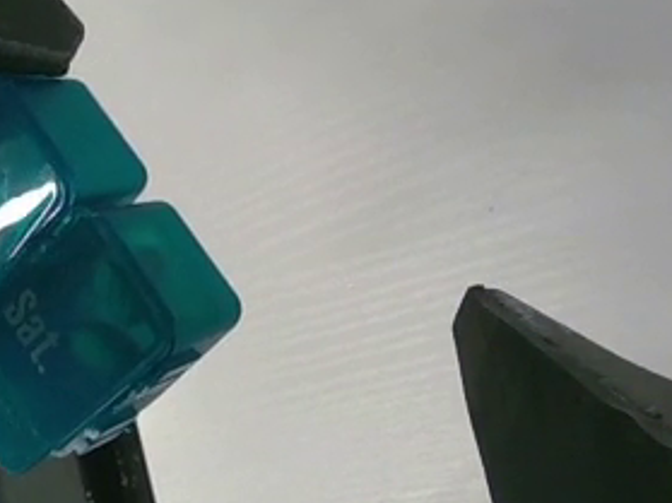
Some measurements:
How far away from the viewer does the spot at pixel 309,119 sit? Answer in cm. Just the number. 32.6
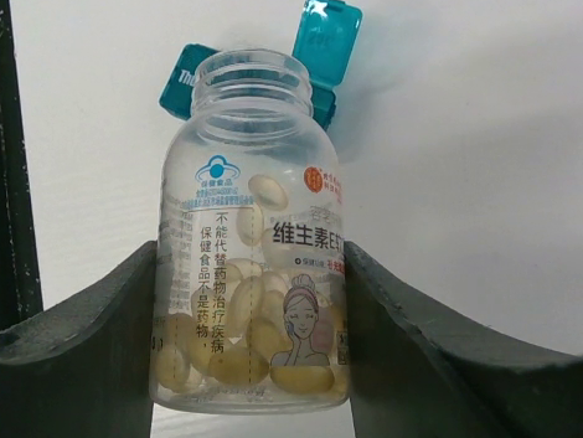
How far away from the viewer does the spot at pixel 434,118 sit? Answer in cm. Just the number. 26.1
